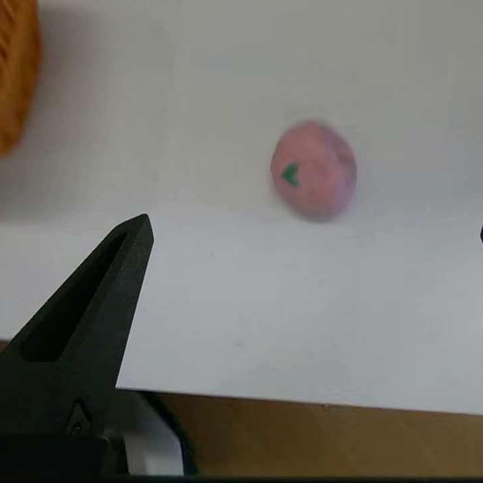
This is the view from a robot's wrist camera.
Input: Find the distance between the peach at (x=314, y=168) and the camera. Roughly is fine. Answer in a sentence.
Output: From where the picture was taken, the peach at (x=314, y=168) is about 33 centimeters away.
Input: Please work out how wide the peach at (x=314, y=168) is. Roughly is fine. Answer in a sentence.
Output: The width across the peach at (x=314, y=168) works out to 8 centimeters.
